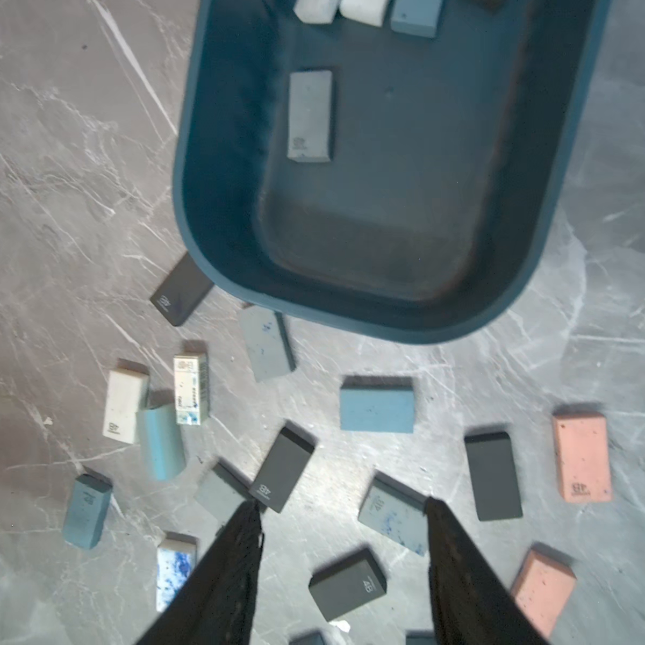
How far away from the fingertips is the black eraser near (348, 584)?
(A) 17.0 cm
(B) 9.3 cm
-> A
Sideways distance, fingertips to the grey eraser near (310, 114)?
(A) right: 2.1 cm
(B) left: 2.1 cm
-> B
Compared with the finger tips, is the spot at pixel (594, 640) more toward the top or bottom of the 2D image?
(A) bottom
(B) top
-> A
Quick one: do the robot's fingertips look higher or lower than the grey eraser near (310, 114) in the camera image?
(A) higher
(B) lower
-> B
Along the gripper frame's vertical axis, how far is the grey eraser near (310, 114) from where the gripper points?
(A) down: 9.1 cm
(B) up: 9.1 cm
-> B
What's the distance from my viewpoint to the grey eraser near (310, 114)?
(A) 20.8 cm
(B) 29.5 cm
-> A
